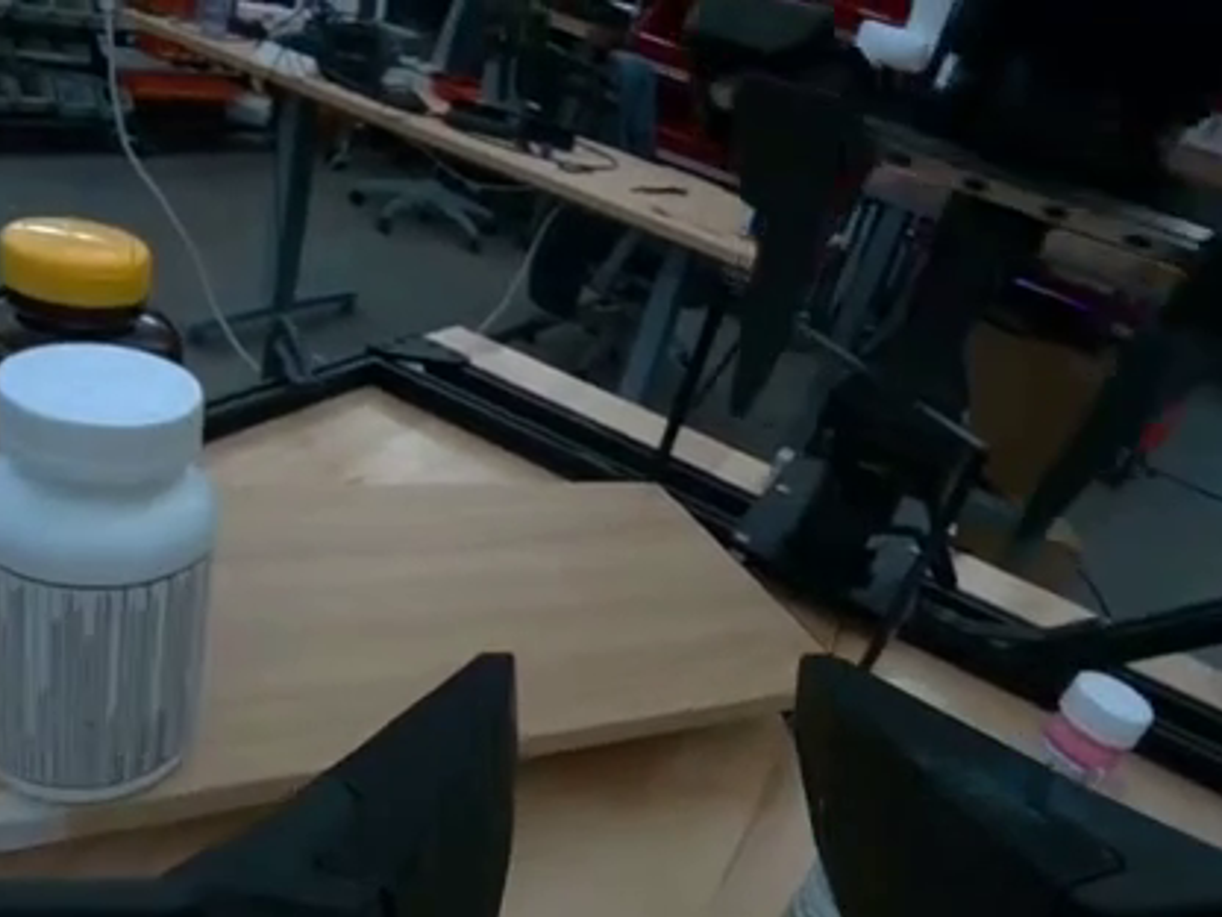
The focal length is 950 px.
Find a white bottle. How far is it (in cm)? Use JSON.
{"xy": [89, 495], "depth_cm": 24.5}
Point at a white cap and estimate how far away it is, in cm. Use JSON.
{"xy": [95, 401], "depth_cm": 24.3}
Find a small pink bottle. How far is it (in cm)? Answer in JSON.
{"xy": [1100, 721], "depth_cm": 46.7}
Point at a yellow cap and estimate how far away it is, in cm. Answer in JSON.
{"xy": [77, 263], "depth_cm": 30.8}
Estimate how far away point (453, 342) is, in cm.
81.5
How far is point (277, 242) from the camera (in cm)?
260.8
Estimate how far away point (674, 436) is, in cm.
59.6
